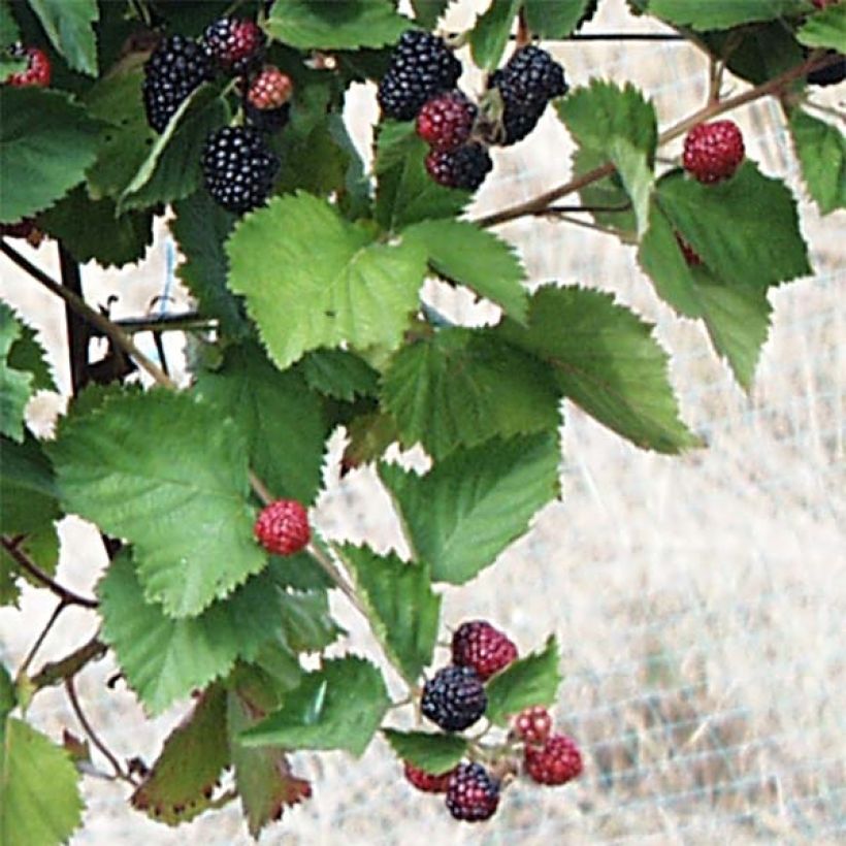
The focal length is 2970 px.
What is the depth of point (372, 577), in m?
0.877
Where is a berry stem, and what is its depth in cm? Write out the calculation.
Location: (662, 139)
Edges: (483, 226), (830, 56)
Apparent size = √((830 - 483)² + (226 - 56)²) = 386 px
Real size ≈ 12.1 cm
Distance from the camera = focal length · real size / apparent size = 2970 · 12.1 / 386 = 93.1 cm
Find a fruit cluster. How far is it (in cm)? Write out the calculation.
Location: (467, 709)
Edges: (461, 624), (494, 812)
Apparent size = √((494 - 461)² + (812 - 624)²) = 191 px
Real size ≈ 5.5 cm
Distance from the camera = focal length · real size / apparent size = 2970 · 5.5 / 191 = 85.5 cm
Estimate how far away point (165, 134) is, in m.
0.894
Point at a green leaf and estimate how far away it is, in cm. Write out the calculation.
Location: (164, 492)
Edges: (100, 408), (234, 585)
Apparent size = √((234 - 100)² + (585 - 408)²) = 222 px
Real size ≈ 7.0 cm
Distance from the camera = focal length · real size / apparent size = 2970 · 7.0 / 222 = 93.6 cm
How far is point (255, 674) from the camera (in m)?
1.022
